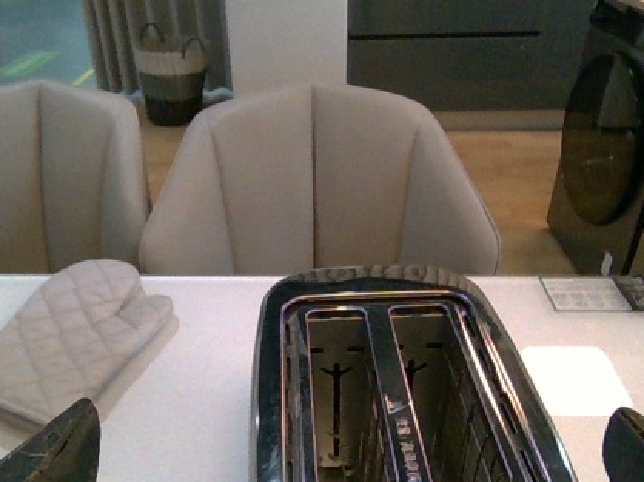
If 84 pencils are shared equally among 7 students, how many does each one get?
Each student gets 12 pencils.
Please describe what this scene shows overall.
A shiny two-slot toaster sits on a white table, with a pale quilted oven mitt to its left. Behind the table are light beige padded chairs, and further back there is a woven basket and a dark appliance with a round door. Dark gripper tips show at the lower corners of the view.
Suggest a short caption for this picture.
Toaster and oven mitt on a white table
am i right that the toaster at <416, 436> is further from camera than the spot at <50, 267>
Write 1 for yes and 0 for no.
0
